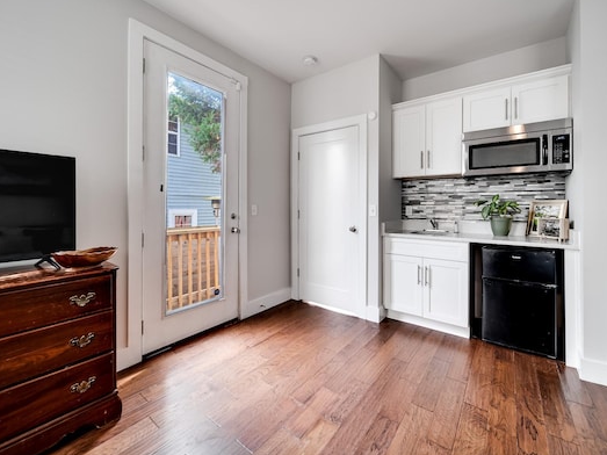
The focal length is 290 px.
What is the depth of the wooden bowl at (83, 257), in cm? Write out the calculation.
Edge pixels: (51, 259), (116, 251)
Real size ≈ 34.0 cm
Size in the image = √((116 - 51)² + (259 - 251)²) = 65 px
Depth = focal length × real size / size in the image = 290 × 34.0 / 65 = 151.7 cm
